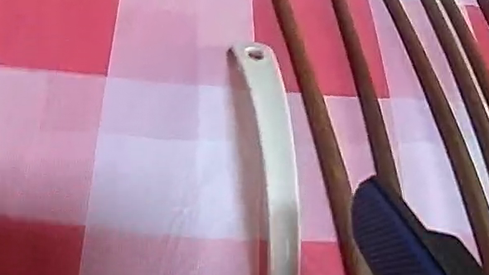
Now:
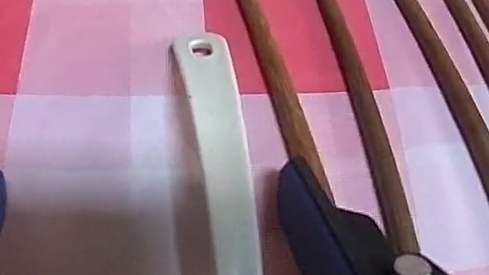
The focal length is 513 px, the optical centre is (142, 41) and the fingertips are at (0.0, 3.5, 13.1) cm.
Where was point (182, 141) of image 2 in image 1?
[236, 122]
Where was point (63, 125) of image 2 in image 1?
[145, 103]
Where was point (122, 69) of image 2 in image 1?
[190, 64]
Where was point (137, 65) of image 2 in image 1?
[202, 62]
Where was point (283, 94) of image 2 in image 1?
[312, 94]
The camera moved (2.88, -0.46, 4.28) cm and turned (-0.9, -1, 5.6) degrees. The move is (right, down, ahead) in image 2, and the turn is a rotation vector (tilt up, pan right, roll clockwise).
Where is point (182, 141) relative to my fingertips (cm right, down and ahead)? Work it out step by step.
Match in image 1: (236, 122)
Lens distortion: small
With the camera's turn undone = (236, 122) rotated by (0.9, 1, -5.6) degrees = (252, 104)
Parallax in x = 252 - 182 = 70 px
Pixels from centre = 252 - 142 = 110 px
Depth = (focal length * move right - pixels from centre * move ahead) / parallax = (513 * 2.88 - 110 * 4.28) / 70 = (1477.44 - 470.8) / 70 = 1006.64 / 70 = 14.4 cm
Right of the camera = (x - centre x) * depth / focal length = (182 - 142) * 14.4 / 513 = 1.1 cm
Down from the camera = (y - centre y) * depth / focal length = (141 - 41) * 14.4 / 513 = 2.8 cm
Offset = (right, down, depth) - fingertips = (1.1, 2.8, 14.4) - (0.0, 3.5, 13.1) = (1.1, -0.7, 1.3) cm
Between the fingers? maybe
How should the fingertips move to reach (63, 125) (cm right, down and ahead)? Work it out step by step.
Match in image 1: (145, 103)
Lens distortion: small
With the camera's turn undone = (145, 103) rotated by (0.9, 1, -5.6) degrees = (160, 94)
Parallax in x = 160 - 63 = 97 px
Pixels from centre = 160 - 142 = 18 px
Depth = (focal length * move right - pixels from centre * move ahead) / parallax = (513 * 2.88 - 18 * 4.28) / 97 = (1477.44 - 77.04) / 97 = 1400.4 / 97 = 14.4 cm
Right of the camera = (x - centre x) * depth / focal length = (63 - 142) * 14.4 / 513 = -2.2 cm
Down from the camera = (y - centre y) * depth / focal length = (125 - 41) * 14.4 / 513 = 2.4 cm
Offset = (right, down, depth) - fingertips = (-2.2, 2.4, 14.4) - (0.0, 3.5, 13.1) = (-2.2, -1.1, 1.3) cm
Between the fingers? no
